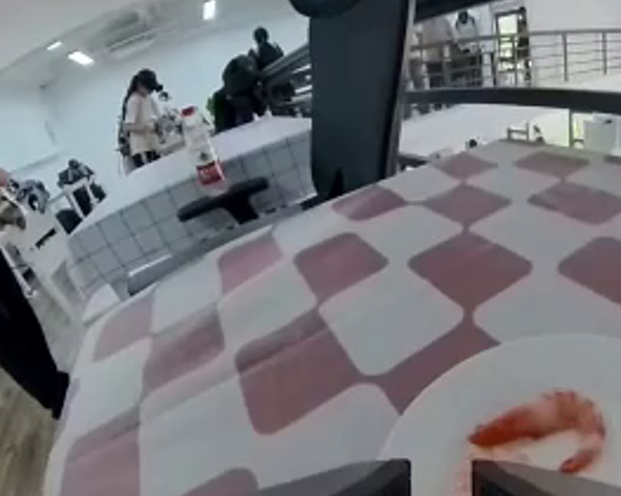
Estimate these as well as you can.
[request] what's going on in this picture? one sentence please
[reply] a gripper is over a white plate with a shrimp on it, on a table with a red and white checkered cloth, with people and other tables in the background.
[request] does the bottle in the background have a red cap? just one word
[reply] yes
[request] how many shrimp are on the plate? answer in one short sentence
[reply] there is one shrimp on the plate.
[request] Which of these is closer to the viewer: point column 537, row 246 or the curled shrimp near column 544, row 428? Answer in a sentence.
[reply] It's the curled shrimp near column 544, row 428.
